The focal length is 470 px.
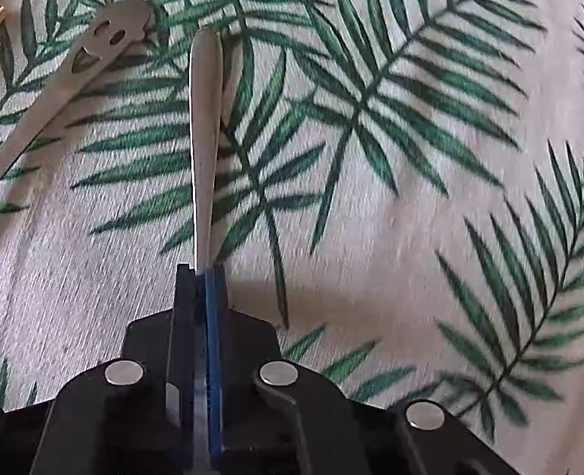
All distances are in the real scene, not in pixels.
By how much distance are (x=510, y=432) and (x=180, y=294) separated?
0.124 metres

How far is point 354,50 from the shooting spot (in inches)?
5.89

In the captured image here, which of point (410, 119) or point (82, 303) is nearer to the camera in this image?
point (82, 303)

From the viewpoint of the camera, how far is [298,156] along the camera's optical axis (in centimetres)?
14.0

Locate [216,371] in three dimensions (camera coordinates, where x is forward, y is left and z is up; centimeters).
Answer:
(8.8, 1.4, -2.6)

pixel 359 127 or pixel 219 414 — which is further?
pixel 359 127

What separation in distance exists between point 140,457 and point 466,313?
110 mm

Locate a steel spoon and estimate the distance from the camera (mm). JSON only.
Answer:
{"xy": [203, 140], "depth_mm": 135}

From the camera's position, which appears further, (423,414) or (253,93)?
(253,93)

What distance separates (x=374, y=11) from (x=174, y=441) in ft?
0.491

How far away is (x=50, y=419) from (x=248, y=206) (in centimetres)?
8.4

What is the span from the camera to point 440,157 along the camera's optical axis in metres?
0.150

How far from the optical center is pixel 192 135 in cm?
13.4

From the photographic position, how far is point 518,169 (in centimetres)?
15.6

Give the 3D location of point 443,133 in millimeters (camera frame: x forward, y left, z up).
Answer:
(151, -52, 33)

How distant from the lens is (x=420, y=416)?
0.077 meters

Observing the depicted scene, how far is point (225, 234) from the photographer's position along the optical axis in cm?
13.3

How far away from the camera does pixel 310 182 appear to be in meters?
0.140
